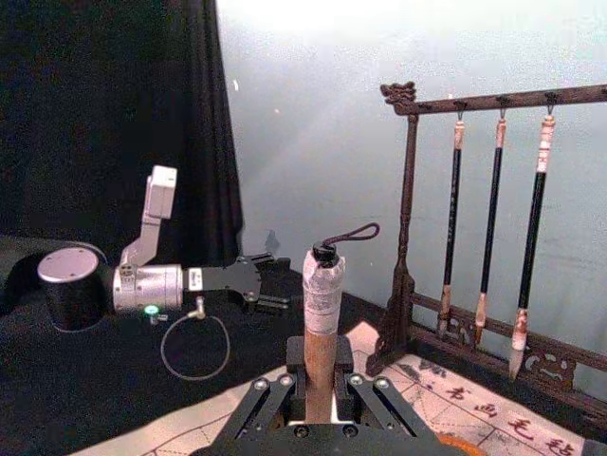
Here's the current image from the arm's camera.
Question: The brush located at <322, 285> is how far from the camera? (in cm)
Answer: 11.8 centimetres.

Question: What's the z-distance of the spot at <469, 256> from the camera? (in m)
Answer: 0.551 metres.

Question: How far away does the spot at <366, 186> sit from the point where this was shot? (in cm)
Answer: 68.9 centimetres.

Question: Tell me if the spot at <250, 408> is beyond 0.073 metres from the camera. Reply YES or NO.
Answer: YES.

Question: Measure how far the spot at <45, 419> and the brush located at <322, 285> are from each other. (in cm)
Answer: 46.2 centimetres.

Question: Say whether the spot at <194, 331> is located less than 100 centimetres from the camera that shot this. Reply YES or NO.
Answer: YES.

